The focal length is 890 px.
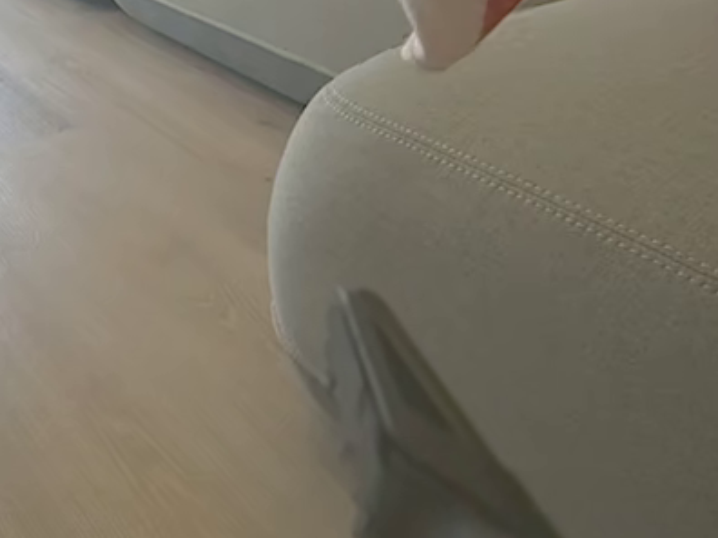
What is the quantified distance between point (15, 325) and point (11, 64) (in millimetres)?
771

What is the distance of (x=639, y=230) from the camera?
0.484 meters

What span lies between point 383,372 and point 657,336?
402mm

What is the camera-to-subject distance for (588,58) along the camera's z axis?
0.612 metres

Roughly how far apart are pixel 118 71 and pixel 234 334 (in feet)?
2.436

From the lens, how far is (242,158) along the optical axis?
48.55 inches

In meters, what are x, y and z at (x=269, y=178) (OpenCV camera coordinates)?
(-0.122, -0.122, 1.191)

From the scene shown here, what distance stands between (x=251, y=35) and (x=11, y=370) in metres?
0.675

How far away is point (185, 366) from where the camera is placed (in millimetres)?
872

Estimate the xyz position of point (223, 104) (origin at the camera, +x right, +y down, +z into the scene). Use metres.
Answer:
(-0.213, -0.262, 1.384)

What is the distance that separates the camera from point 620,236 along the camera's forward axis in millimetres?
488

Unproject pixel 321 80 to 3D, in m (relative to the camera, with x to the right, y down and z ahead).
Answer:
(-0.053, -0.264, 1.241)

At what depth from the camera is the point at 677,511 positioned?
478 mm

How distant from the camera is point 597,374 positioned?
19.53 inches

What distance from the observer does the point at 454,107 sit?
23.27 inches

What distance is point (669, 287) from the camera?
0.467 meters

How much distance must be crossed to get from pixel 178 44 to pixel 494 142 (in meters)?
1.080
